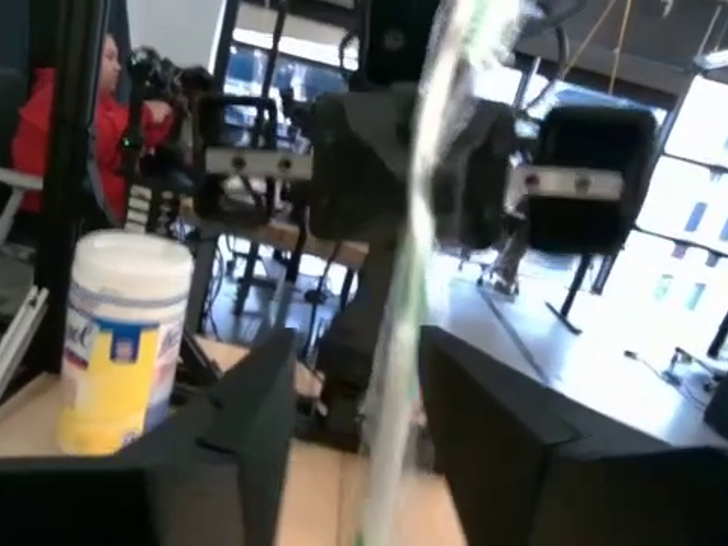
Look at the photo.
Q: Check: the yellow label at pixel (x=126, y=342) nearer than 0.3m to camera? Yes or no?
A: no
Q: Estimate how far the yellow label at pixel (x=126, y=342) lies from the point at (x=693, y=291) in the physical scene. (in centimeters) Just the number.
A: 524.3
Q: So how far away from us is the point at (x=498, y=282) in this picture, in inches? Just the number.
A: 172.1
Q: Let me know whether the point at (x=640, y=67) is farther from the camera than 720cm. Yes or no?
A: no
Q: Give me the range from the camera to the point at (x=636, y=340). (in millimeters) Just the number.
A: 4102
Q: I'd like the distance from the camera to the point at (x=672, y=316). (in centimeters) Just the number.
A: 470.7
